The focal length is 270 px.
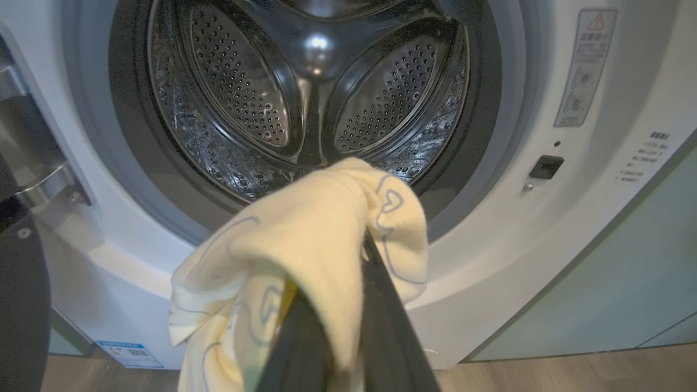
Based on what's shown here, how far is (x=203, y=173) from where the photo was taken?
30.7 cm

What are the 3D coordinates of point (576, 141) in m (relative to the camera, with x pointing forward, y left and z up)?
(0.213, -0.187, 0.039)

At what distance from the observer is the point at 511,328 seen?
0.40m

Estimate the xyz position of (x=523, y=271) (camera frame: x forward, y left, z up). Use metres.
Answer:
(0.298, -0.198, -0.095)

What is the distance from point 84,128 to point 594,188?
41.1 cm

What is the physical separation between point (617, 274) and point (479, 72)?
0.33 metres

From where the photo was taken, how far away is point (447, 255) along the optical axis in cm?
30.0

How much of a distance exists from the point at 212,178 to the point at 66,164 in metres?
0.13

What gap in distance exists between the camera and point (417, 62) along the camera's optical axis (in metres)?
0.51

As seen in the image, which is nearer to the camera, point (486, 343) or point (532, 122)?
point (532, 122)

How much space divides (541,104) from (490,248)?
6.31 inches

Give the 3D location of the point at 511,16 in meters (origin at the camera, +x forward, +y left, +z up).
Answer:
(0.154, -0.097, 0.103)

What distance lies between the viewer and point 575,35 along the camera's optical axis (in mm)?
162

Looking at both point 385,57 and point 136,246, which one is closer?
point 136,246

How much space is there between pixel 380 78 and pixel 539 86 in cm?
38.6

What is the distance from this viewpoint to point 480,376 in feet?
1.75

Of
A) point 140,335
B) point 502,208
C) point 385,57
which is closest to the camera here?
point 502,208

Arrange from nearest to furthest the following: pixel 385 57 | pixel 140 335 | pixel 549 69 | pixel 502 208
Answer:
pixel 549 69, pixel 502 208, pixel 140 335, pixel 385 57

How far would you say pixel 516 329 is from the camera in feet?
1.33

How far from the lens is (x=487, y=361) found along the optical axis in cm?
56.0

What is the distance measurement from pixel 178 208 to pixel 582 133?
0.35 m

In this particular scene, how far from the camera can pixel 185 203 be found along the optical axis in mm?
255
